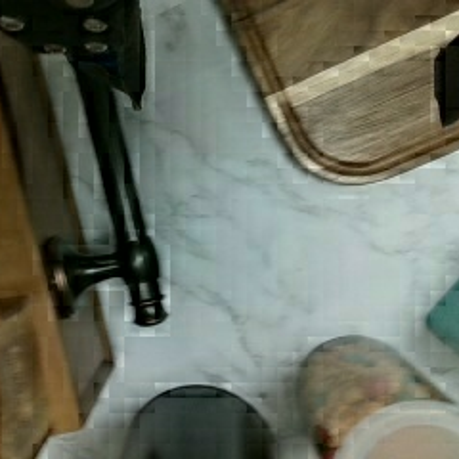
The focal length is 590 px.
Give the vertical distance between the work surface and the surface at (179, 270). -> It's 0.0cm up.
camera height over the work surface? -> The camera is at 45.2cm.
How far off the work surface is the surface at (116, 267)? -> It's 8.2cm up.
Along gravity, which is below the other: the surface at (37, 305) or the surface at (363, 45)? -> It's the surface at (363, 45).
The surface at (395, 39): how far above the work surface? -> Its height is 1.7cm.
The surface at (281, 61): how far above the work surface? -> It's 1.5cm up.
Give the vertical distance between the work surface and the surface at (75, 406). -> It's 12.7cm up.
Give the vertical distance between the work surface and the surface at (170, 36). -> Its height is 0.0cm.
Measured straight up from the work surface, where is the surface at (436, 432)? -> Its height is 14.5cm.
